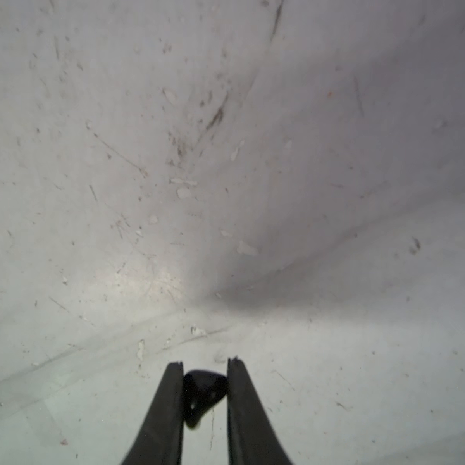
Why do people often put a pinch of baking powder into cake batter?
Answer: It releases gas that makes the cake rise and become light.
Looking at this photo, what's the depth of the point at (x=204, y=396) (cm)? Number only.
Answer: 9.0
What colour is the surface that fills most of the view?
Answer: It is a pale, whitish-grey surface.
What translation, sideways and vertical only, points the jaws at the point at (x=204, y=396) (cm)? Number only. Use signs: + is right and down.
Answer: [+0.2, +0.3]
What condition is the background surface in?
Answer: Scratched and scuffed
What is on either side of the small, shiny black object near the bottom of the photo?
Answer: Jaws
